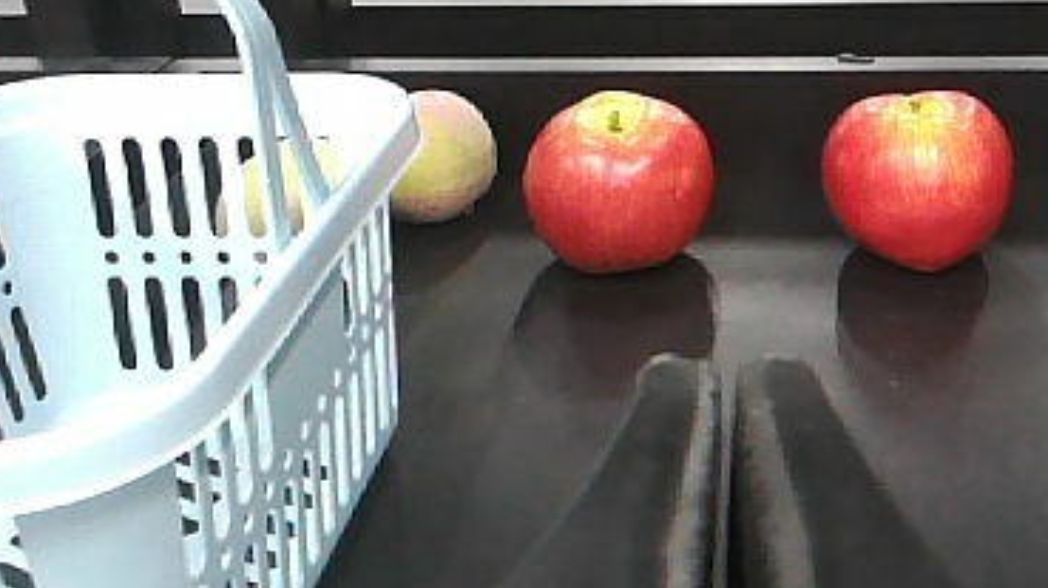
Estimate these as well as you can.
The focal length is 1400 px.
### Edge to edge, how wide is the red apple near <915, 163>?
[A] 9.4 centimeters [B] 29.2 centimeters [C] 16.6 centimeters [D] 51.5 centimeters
[A]

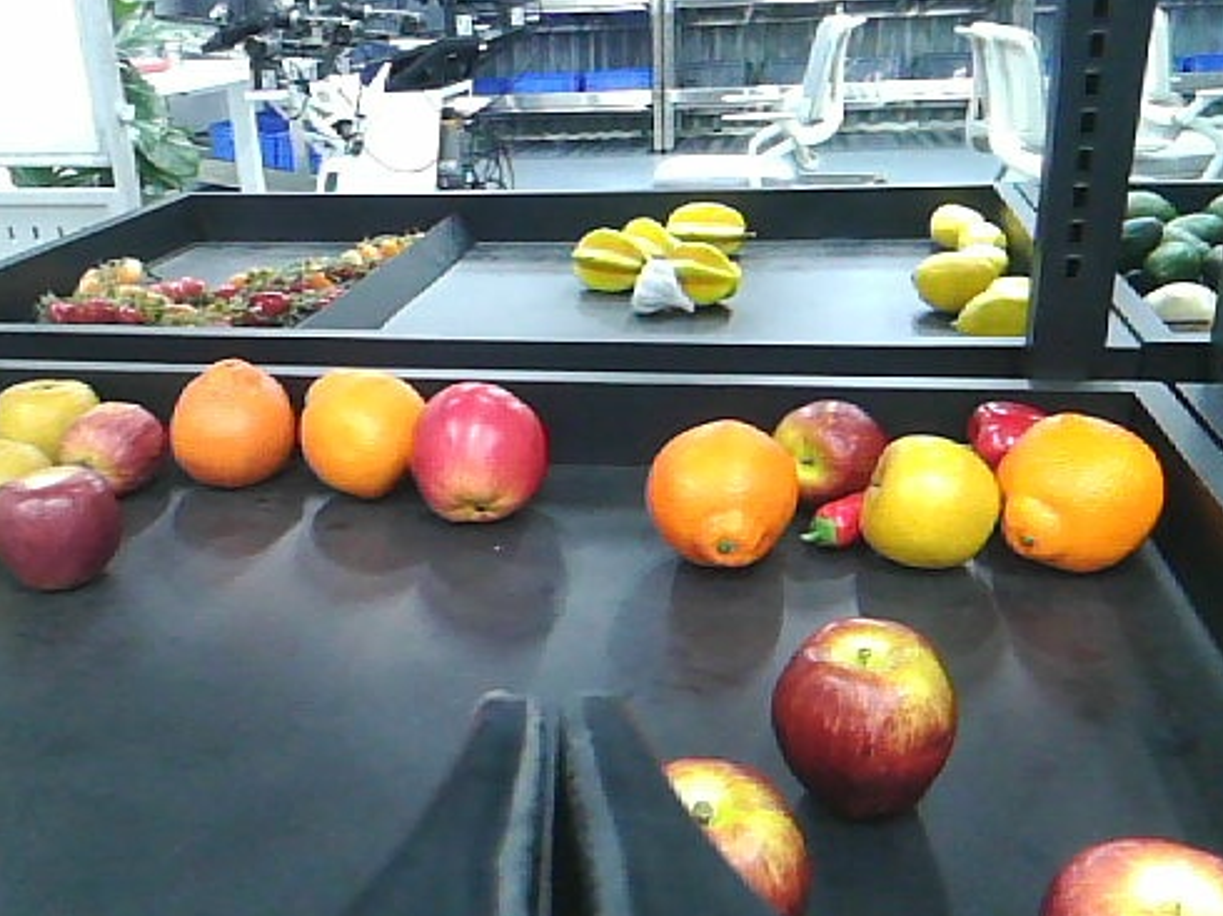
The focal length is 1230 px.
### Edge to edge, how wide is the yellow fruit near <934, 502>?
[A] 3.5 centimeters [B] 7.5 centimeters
[B]

